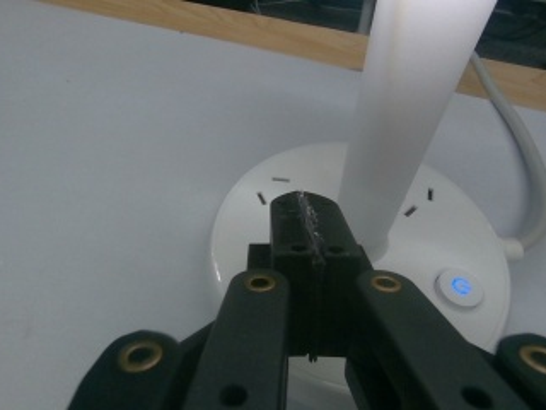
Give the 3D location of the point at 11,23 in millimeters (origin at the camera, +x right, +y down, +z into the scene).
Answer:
(-224, -156, 309)

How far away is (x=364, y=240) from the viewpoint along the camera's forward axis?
130mm

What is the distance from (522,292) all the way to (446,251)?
55 mm

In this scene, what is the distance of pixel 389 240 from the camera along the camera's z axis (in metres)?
0.15

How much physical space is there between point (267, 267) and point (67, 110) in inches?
8.62

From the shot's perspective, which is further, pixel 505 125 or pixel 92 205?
pixel 505 125

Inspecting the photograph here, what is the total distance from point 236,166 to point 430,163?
113 millimetres

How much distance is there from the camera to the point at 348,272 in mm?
76

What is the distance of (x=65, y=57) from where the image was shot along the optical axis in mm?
280

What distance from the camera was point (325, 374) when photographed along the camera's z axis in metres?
0.11

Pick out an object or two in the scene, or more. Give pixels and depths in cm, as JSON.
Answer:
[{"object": "white stem", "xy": [405, 110], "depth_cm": 8.9}, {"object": "power button", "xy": [459, 287], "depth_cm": 13.3}]

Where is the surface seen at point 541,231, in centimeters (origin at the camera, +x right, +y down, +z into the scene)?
(12.7, 1.2, 17.7)

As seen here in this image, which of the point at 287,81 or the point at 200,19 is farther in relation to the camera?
the point at 200,19

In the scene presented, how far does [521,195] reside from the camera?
204 mm

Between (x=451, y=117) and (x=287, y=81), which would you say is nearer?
(x=451, y=117)

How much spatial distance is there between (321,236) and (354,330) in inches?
0.80

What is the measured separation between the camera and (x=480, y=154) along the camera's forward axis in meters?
0.22

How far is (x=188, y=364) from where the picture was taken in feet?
0.19
